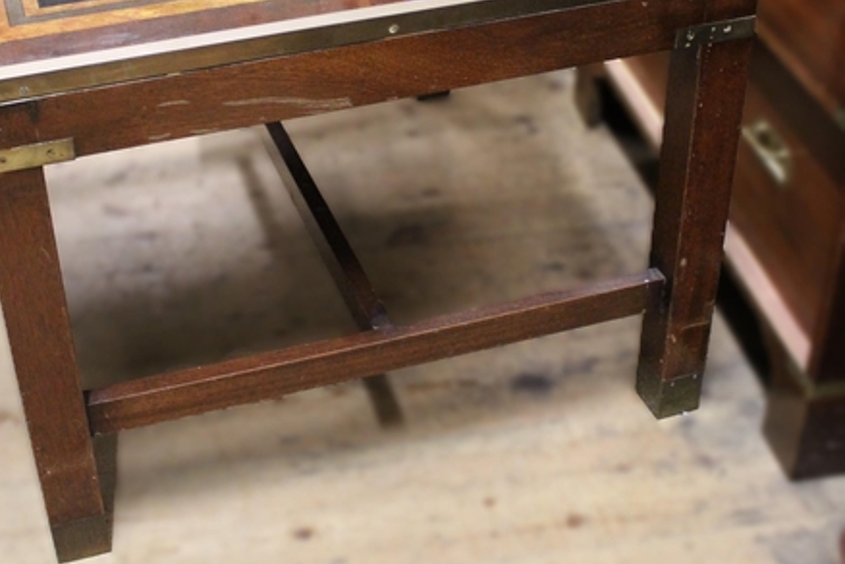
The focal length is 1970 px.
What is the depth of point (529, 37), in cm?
142.8
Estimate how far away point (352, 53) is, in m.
1.386
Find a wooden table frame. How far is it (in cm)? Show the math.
Pixel: (371, 76)
Edge pixels: (6, 313), (741, 76)
Size in pixels = sqrt((741 - 6)^2 + (313 - 76)^2) = 772 px
Actual size: about 56.6 cm
Distance = focal length * actual size / size in pixels = 1970 * 56.6 / 772 = 144.4 cm
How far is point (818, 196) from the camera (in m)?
1.998
